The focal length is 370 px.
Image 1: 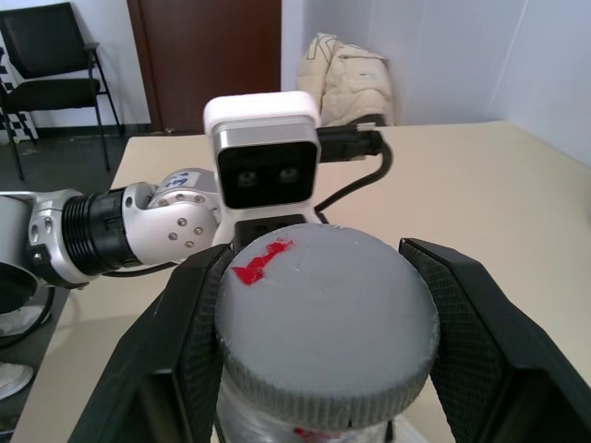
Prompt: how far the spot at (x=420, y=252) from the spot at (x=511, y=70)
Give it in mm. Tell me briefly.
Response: Close to 882 mm.

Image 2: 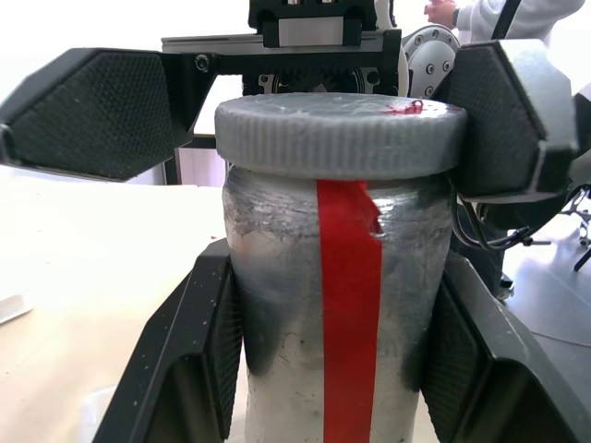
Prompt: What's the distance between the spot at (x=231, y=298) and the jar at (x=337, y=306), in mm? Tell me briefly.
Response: Roughly 24 mm in a straight line.

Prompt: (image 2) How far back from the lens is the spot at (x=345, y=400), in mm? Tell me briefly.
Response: Somewhere near 71 mm.

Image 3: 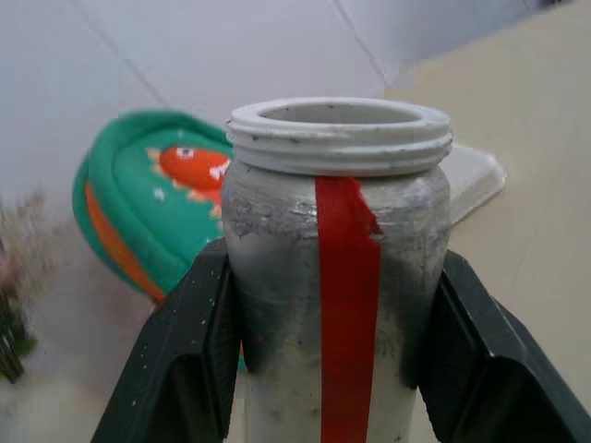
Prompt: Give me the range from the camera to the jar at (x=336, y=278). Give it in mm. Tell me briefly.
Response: Roughly 61 mm from the viewpoint.

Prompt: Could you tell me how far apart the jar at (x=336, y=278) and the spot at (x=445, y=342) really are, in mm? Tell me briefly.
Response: 26 mm or so.

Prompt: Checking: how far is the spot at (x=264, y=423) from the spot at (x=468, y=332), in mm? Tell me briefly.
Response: About 49 mm.

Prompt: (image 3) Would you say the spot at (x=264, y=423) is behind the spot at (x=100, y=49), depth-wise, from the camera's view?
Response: No.

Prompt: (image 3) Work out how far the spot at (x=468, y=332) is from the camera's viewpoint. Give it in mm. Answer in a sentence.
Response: The depth is 61 mm.

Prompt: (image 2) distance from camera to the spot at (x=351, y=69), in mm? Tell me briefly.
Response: About 117 mm.

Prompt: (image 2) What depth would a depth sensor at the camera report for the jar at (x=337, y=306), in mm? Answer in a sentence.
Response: Its depth is about 63 mm.

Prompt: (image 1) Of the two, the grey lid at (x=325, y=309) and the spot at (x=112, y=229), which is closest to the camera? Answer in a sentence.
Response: The grey lid at (x=325, y=309) sits closer.

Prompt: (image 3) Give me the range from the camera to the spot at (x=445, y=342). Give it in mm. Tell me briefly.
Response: Close to 68 mm.

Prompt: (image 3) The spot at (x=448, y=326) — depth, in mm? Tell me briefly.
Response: Around 66 mm.

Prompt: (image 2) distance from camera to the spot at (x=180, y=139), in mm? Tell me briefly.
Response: 111 mm or so.

